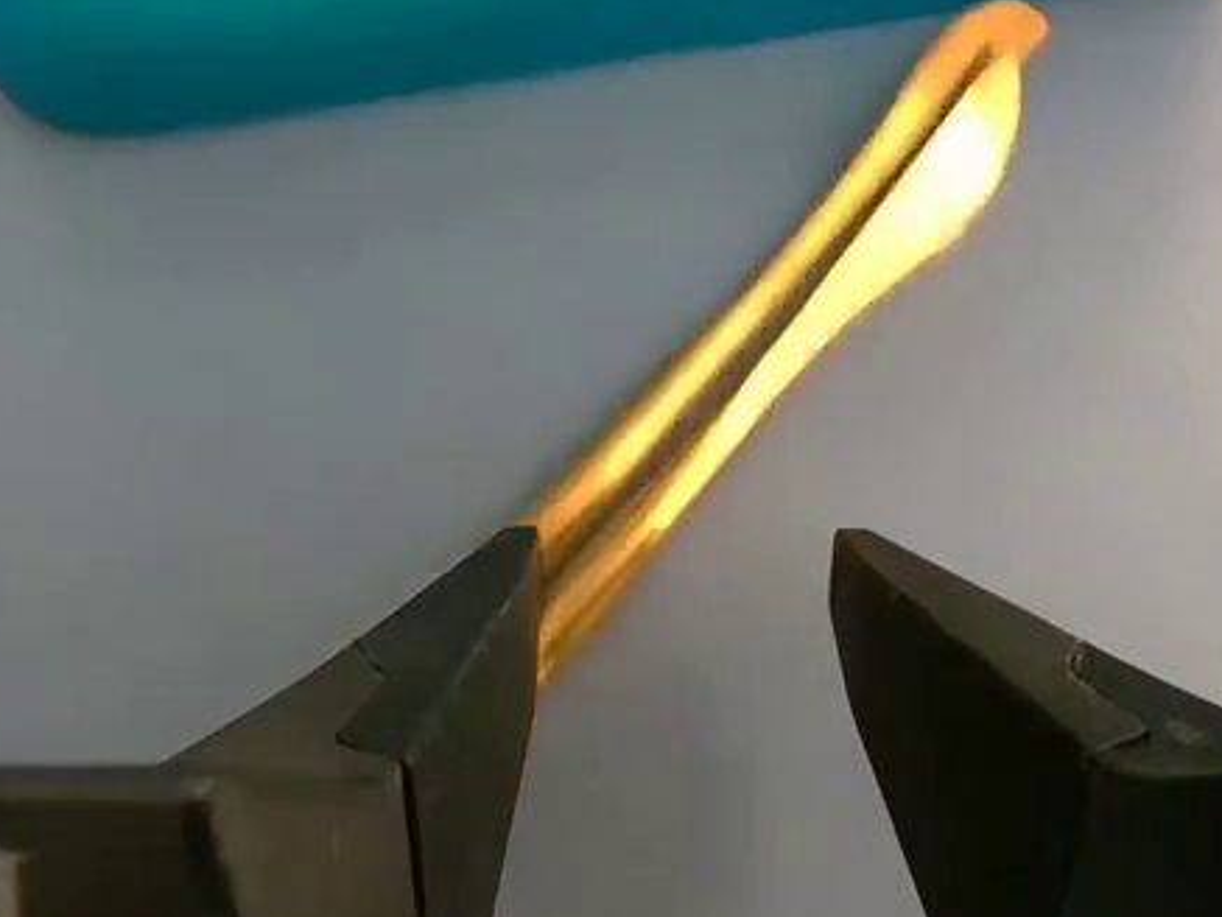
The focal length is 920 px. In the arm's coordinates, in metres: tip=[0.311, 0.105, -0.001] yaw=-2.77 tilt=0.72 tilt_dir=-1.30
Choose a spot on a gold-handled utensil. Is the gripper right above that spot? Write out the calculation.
Gold-handled utensil: at (809, 289)
Going straight down, the gripper lands at: (688, 597)
Gap right in the image ≈ 0.019 m
Gap up in the image ≈ 0.047 m
Image right, in the arm's axes = (cos(yaw), sin(yaw)) = (cos(-2.77), sin(-2.77)) = (-0.932, -0.363)
Image up, in the arm's axes = (-sin(yaw), cos(yaw)) = (0.363, -0.932)
Move = gap right × image right + gap up × image up = 0.019 × (-0.932, -0.363) + 0.047 × (0.363, -0.932) = (-0.001, -0.051) m
New position = tip + move = (0.311, 0.105) + (-0.001, -0.051) = (0.310, 0.054) m
Length of the move = √((-0.001)² + (-0.051)²) = 0.051 m
Lined up (within 0.02 m)? 0.051 ≥ 0.02, so no
